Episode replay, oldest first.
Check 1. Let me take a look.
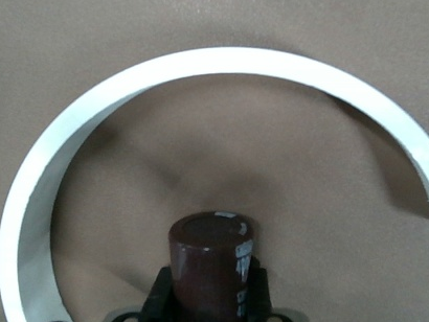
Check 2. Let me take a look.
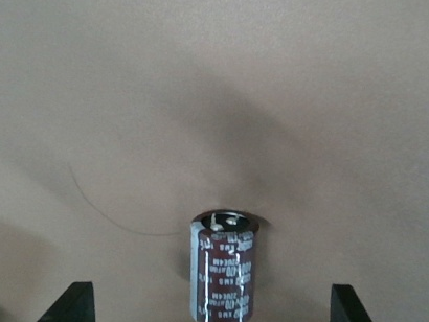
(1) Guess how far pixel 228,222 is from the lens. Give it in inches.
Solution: 7.2
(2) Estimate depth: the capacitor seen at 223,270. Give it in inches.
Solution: 6.8
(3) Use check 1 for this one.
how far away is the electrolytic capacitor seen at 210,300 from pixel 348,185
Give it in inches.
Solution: 2.5
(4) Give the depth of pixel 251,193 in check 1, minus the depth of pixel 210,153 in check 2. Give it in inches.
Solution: -1.5
